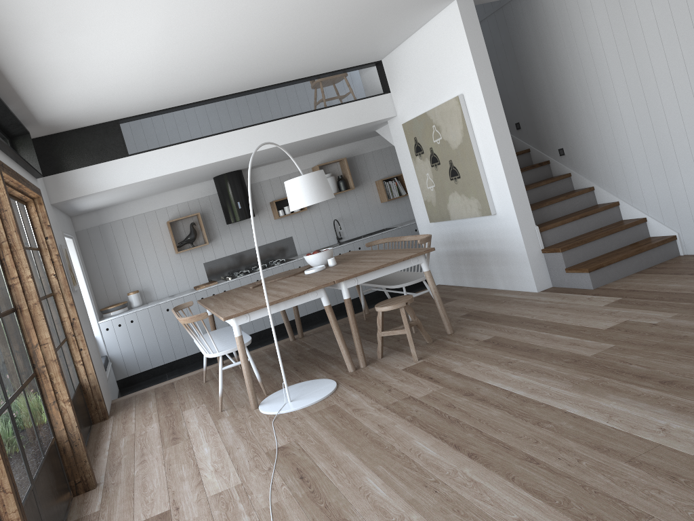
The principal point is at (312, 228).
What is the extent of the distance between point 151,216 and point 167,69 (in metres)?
3.48

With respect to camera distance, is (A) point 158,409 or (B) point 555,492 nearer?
(B) point 555,492

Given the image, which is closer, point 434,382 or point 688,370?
point 688,370

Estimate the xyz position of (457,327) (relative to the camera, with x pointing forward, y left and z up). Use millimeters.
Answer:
(5227, -1271, -869)

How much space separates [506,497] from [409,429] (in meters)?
0.97

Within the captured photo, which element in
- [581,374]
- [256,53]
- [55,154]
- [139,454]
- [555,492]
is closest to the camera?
[555,492]

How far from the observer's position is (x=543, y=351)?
4.03 meters

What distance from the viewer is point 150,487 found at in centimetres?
366

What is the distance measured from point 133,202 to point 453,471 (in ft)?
21.1

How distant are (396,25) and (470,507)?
4.63 metres

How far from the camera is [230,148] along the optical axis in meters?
6.68

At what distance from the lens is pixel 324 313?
8.28m

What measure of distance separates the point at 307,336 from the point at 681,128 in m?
4.13

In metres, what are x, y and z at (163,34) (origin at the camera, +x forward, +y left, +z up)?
(4.28, 1.07, 1.38)

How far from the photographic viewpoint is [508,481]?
2.57m

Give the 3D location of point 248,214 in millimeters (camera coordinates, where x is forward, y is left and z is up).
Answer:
(8224, 880, 197)

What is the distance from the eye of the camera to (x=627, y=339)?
3792 millimetres

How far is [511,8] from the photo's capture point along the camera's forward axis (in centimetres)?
666

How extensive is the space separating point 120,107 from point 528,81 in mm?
4426

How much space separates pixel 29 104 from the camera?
498 centimetres

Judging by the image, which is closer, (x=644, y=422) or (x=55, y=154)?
(x=644, y=422)

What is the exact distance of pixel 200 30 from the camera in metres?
4.40

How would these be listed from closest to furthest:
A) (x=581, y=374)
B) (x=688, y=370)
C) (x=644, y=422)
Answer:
(x=644, y=422), (x=688, y=370), (x=581, y=374)
